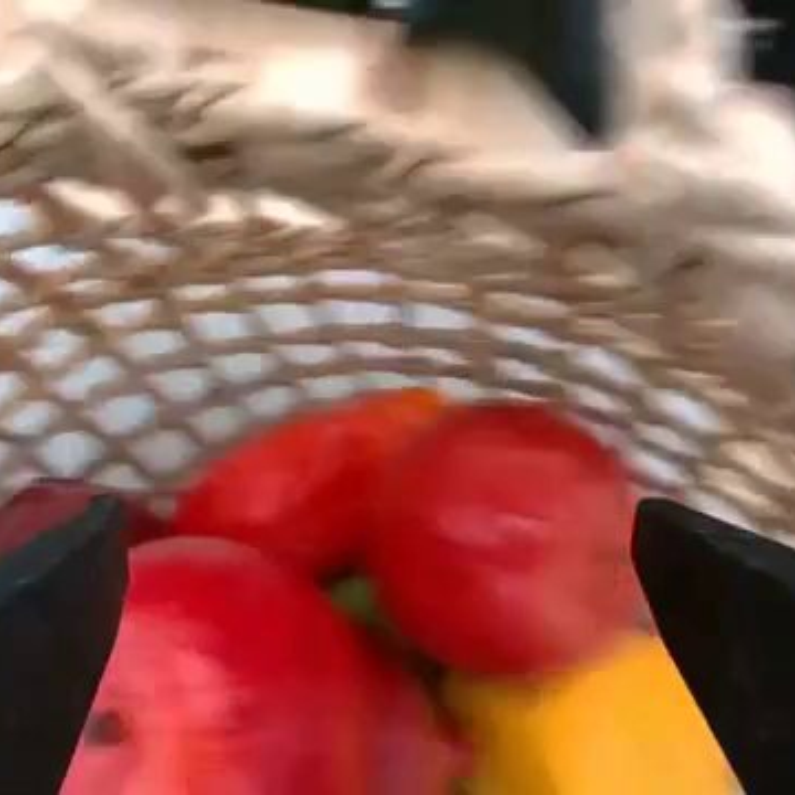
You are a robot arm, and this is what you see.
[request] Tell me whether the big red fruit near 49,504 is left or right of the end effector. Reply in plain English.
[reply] Measured against the claw, the big red fruit near 49,504 lies left.
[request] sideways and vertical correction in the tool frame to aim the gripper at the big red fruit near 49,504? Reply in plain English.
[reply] The in-plane displacement from the gripper axis to the big red fruit near 49,504 amounts to 0.095 m to the left and 0.051 m down.
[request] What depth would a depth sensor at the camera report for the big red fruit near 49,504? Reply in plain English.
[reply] Seen from the camera, the big red fruit near 49,504 lies at a depth of 0.218 m.
